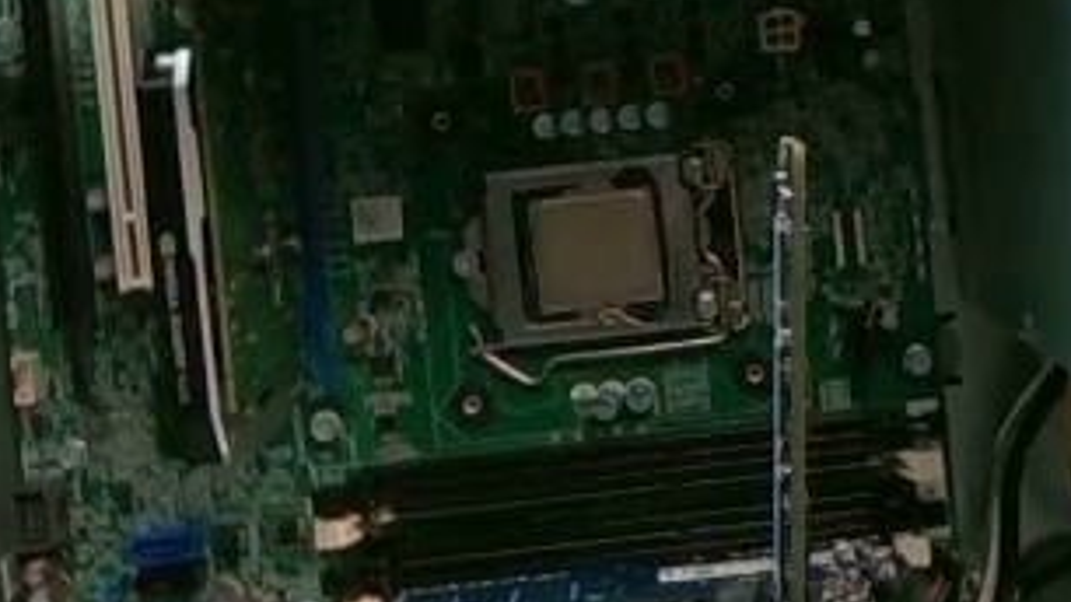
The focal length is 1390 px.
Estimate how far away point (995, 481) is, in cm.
36.6
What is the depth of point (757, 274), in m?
0.368
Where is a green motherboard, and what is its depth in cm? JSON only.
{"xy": [488, 96], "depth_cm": 36.6}
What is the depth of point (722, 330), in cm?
36.5
